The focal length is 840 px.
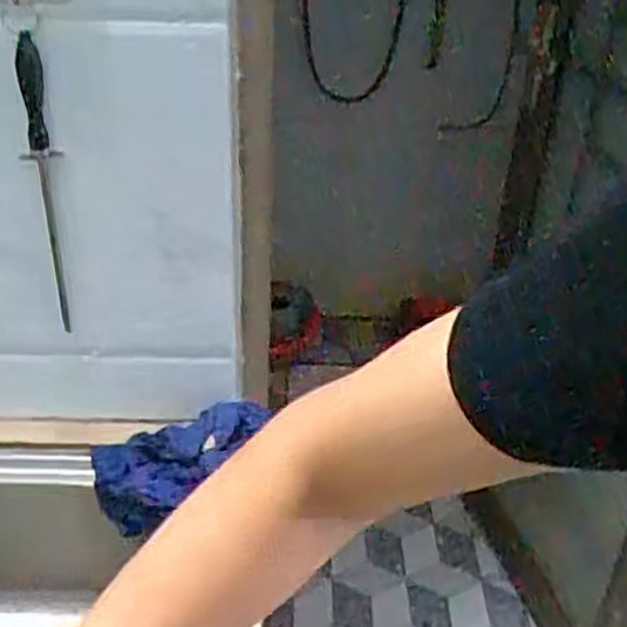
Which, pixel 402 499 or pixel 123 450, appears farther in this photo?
pixel 123 450

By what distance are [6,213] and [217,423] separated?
0.258 meters

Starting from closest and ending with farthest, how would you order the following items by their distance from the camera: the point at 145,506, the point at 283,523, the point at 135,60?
1. the point at 283,523
2. the point at 135,60
3. the point at 145,506

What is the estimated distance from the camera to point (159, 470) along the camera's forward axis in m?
0.730

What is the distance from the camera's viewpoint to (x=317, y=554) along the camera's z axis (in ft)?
1.360

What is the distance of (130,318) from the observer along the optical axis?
77.0 centimetres

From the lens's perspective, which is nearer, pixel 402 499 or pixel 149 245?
pixel 402 499

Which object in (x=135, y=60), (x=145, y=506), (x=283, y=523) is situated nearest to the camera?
(x=283, y=523)

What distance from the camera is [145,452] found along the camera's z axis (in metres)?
0.735

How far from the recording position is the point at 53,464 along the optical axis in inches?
30.95

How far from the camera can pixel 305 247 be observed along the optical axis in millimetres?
712

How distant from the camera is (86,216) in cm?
73.8

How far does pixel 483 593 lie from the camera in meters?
1.599

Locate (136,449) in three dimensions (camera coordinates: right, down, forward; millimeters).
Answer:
(-156, 120, 739)

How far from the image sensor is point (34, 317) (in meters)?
0.771

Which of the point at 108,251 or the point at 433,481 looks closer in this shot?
the point at 433,481

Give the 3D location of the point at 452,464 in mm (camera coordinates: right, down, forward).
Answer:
(67, 73, 405)

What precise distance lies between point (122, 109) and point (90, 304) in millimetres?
183

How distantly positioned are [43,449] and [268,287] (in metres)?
0.266

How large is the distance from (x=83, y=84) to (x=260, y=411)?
330 mm

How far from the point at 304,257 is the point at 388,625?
3.471 feet

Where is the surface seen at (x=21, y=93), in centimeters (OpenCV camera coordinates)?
(-22.0, -16.6, 62.8)

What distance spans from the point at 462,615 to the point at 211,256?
1.119 m
